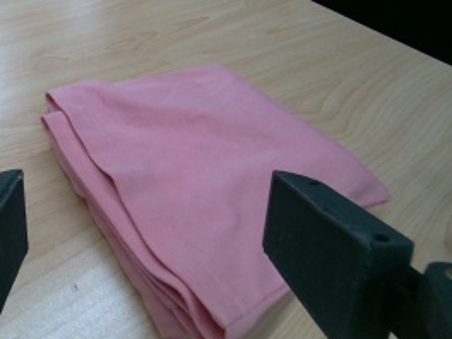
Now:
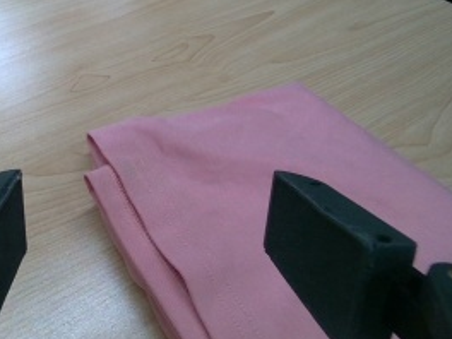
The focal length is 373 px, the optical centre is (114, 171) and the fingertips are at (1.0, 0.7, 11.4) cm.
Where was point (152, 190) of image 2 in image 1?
[95, 128]
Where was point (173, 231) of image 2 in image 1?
[109, 155]
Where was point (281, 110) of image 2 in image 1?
[204, 81]
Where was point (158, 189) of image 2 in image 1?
[99, 128]
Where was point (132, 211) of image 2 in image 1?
[78, 141]
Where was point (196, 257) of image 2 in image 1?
[125, 169]
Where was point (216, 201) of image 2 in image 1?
[145, 138]
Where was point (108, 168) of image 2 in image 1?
[61, 113]
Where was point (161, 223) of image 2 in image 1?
[100, 149]
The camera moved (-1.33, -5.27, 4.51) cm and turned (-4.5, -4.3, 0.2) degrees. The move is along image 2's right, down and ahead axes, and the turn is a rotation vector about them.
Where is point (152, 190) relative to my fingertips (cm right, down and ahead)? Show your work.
In image 1: (95, 128)
Lens distortion: small
Corrected for the turn = (95, 128) rotated by (4.5, 4.3, -0.2) degrees = (123, 98)
Parallax in y = 98 - 190 = -92 px
Pixels from centre = 98 - 171 = -73 px
Depth = (focal length * move down - pixels from centre * move ahead) / parallax = (373 * (-5.27) - (-73) * 4.51) / (-92) = (-1965.71 - (-329.23)) / (-92) = -1636.48 / (-92) = 17.8 cm
Right of the camera = (x - centre x) * depth / focal length = (152 - 114) * 17.8 / 373 = 1.8 cm
Down from the camera = (y - centre y) * depth / focal length = (190 - 171) * 17.8 / 373 = 0.9 cm
From the fingertips = (right, down, depth) - fingertips = (1.8, 0.9, 17.8) - (1.0, 0.7, 11.4) = (0.8, 0.2, 6.4) cm
If I closed now, would that point be between the fingertips? no
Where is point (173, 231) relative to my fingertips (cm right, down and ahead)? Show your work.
In image 1: (109, 155)
Lens distortion: small
Corrected for the turn = (109, 155) rotated by (4.5, 4.3, -0.2) degrees = (137, 125)
Parallax in y = 125 - 231 = -106 px
Pixels from centre = 125 - 171 = -46 px
Depth = (focal length * move down - pixels from centre * move ahead) / parallax = (373 * (-5.27) - (-46) * 4.51) / (-106) = (-1965.71 - (-207.46)) / (-106) = -1758.25 / (-106) = 16.6 cm
Right of the camera = (x - centre x) * depth / focal length = (173 - 114) * 16.6 / 373 = 2.6 cm
Down from the camera = (y - centre y) * depth / focal length = (231 - 171) * 16.6 / 373 = 2.7 cm
From the fingertips = (right, down, depth) - fingertips = (2.6, 2.7, 16.6) - (1.0, 0.7, 11.4) = (1.6, 2.0, 5.2) cm
If I closed now, would that point be between the fingertips? no
